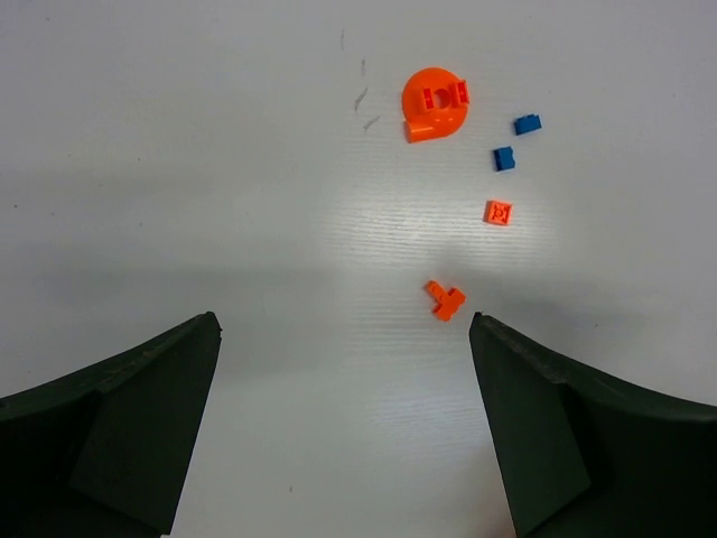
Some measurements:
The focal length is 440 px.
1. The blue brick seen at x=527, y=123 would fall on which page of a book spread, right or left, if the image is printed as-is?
right
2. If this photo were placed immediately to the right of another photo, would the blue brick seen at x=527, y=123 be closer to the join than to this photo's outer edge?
no
